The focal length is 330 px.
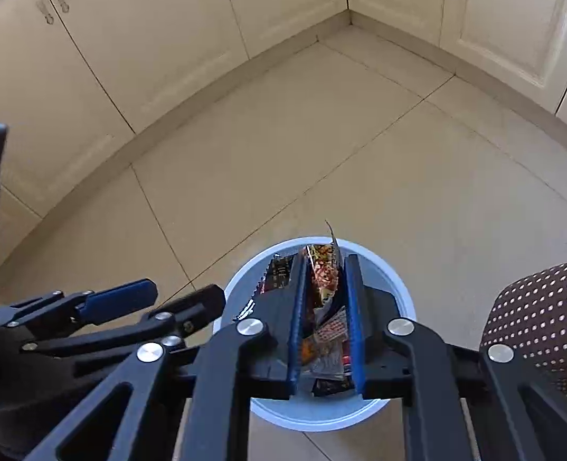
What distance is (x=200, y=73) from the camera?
0.866m

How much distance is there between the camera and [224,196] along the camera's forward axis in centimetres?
81.2

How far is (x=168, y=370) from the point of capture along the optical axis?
7.2 centimetres

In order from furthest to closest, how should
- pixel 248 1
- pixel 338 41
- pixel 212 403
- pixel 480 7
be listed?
pixel 338 41
pixel 248 1
pixel 480 7
pixel 212 403

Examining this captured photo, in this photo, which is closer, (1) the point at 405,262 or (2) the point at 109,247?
(1) the point at 405,262

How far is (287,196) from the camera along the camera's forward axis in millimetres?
769

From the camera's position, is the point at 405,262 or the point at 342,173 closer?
the point at 405,262

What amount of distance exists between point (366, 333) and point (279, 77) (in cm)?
104.3

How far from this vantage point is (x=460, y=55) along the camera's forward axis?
2.416 ft

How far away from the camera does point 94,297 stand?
168mm

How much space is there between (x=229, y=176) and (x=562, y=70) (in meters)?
0.891

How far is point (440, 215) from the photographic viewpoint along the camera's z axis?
655 mm

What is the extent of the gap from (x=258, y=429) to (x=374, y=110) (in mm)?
830

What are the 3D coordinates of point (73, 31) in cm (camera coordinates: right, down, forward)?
(-52.9, -43.9, 55.2)

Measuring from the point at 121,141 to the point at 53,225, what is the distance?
38.0cm

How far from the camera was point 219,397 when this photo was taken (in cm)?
6.1

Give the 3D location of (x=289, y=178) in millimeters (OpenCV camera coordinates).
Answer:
(13, -127, 791)

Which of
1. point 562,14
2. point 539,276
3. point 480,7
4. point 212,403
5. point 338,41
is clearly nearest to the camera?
point 212,403

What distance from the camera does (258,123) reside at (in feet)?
2.960

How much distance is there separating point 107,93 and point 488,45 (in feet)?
3.396

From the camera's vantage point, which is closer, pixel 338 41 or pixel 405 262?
pixel 405 262

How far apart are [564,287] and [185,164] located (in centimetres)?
90.2

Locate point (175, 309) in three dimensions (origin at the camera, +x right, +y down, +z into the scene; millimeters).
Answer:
(-50, 37, 141)
